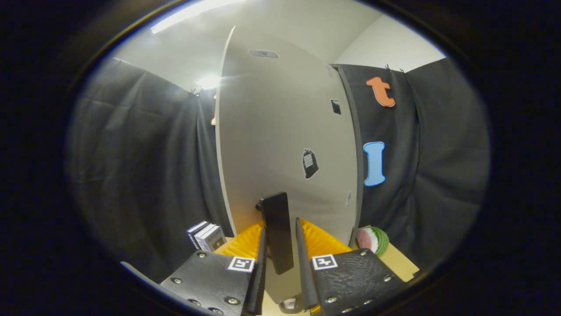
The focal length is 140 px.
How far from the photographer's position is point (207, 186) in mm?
835

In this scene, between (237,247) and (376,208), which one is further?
(376,208)

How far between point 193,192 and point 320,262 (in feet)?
3.054

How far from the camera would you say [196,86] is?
2.962 feet

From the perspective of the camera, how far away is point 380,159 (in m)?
0.736

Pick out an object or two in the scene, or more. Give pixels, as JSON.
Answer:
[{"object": "light wooden tabletop", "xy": [401, 263]}, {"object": "largest", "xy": [309, 163]}, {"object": "cabinet door handle", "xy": [277, 230]}]

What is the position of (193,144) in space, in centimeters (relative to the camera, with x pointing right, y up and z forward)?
(-60.2, 14.6, 81.8)

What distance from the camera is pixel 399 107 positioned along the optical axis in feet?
2.110

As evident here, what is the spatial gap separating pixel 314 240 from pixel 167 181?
2.742ft

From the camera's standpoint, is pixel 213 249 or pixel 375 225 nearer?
pixel 213 249

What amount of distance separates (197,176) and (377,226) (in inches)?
51.74

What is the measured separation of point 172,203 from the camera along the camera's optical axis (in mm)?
595

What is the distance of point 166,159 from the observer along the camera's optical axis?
616mm

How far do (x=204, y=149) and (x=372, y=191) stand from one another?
44.94 inches

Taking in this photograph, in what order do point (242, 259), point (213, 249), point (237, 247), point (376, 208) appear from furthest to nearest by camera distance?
point (376, 208)
point (213, 249)
point (237, 247)
point (242, 259)

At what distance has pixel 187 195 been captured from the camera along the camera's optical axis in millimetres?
722

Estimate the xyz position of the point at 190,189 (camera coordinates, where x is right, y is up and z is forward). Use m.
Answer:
(-0.589, -0.188, 0.753)

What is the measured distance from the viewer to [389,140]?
27.76 inches
